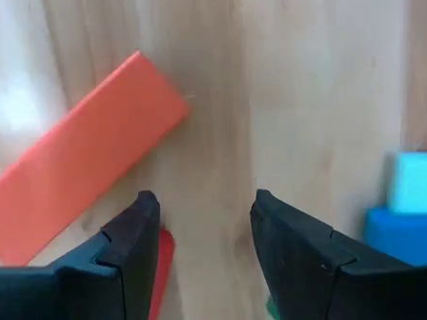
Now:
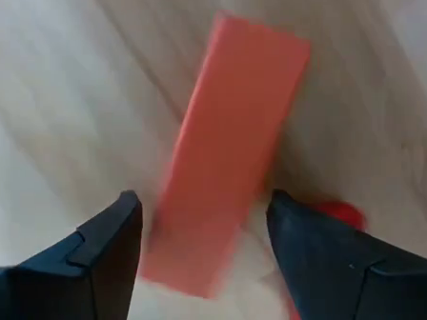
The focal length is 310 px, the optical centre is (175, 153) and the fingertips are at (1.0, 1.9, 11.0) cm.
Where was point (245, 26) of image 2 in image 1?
[150, 65]
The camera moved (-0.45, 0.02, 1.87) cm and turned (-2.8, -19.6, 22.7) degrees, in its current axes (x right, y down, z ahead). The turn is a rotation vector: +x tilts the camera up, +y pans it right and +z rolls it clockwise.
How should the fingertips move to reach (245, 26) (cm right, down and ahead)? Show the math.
In image 1: (150, 65)
Lens distortion: small
Without the rotation = (150, 65) rotated by (2.8, 19.6, -22.7) degrees = (219, 43)
Shift in x = 219 − 245 = -26 px
Pixels from centre = 219 − 175 = 44 px
Depth = (focal length × move right − pixels from centre × move ahead) / shift = (310 × (-0.45) − 44 × 1.87) / (-26) = (-139.5 − 82.28) / (-26) = -221.78 / (-26) = 8.5 cm
Right of the camera = (x − centre x) × depth / focal length = (245 − 175) × 8.5 / 310 = 1.9 cm
Down from the camera = (y − centre y) × depth / focal length = (26 − 153) × 8.5 / 310 = -3.5 cm
Offset = (right, down, depth) − fingertips = (1.9, -3.5, 8.5) − (1.0, 1.9, 11.0) = (0.9, -5.4, -2.5) cm
Between the fingers? no
